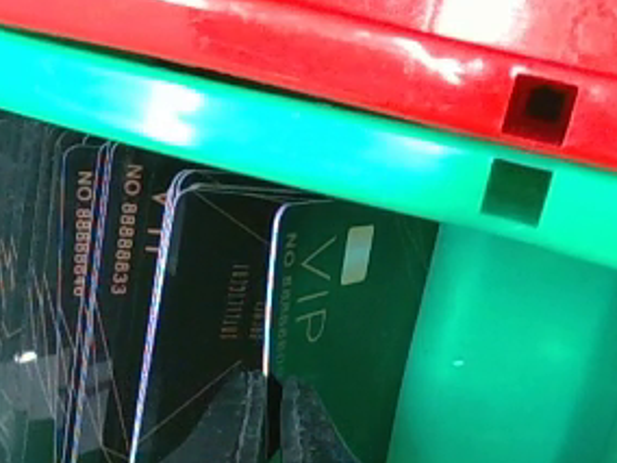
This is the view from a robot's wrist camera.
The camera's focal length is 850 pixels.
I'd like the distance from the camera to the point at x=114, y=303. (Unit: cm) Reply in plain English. I'd estimate 14.4 cm.
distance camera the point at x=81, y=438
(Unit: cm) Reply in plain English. Its depth is about 15.0 cm.
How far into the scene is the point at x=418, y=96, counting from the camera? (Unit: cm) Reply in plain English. Around 10.1 cm.
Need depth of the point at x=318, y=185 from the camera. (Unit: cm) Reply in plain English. That's 10.7 cm.
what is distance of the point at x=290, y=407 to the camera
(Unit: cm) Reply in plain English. 12.2 cm or so.
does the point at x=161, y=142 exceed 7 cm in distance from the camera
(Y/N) Y
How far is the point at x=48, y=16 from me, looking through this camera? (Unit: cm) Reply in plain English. I'd say 11.2 cm.
